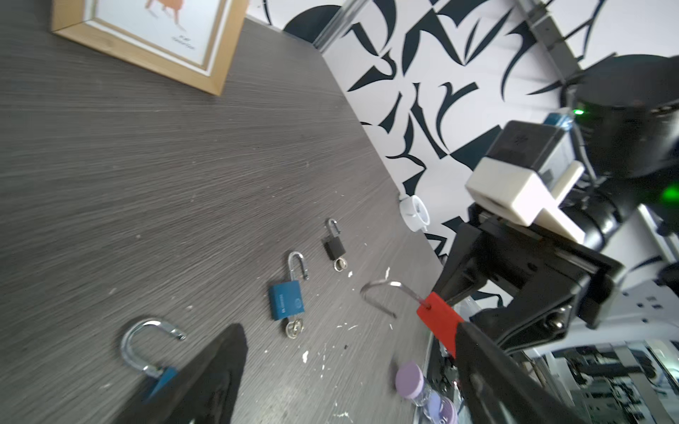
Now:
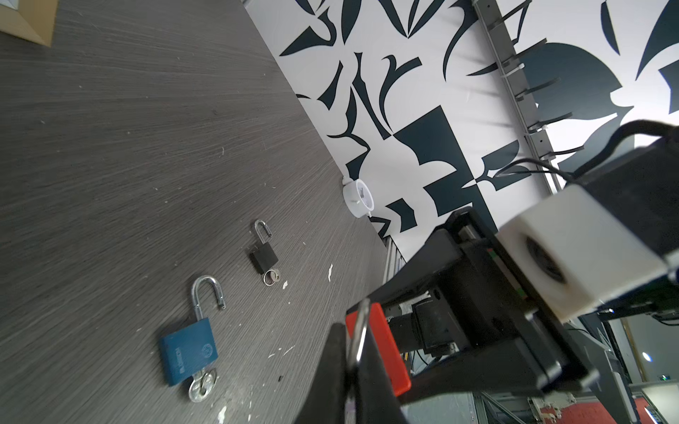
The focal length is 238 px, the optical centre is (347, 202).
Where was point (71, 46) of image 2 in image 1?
[227, 95]
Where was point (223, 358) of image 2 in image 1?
[306, 315]
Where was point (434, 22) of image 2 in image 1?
[491, 50]
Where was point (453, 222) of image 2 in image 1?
moved
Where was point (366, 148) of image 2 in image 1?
[422, 168]
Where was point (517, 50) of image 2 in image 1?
[582, 66]
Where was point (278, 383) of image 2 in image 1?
[344, 350]
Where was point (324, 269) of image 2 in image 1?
[382, 269]
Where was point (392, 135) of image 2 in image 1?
[448, 154]
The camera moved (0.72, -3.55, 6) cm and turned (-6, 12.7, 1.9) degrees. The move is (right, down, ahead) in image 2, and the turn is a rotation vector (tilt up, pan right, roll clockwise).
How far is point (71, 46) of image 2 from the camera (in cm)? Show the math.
Match in image 1: (227, 95)
Lens distortion: small, but non-square pixels can throw off triangulation
Depth ≈ 22.0 cm
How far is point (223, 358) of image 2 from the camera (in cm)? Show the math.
Match in image 1: (306, 315)
Lens distortion: small, but non-square pixels can throw off triangulation
Depth ≈ 22.3 cm
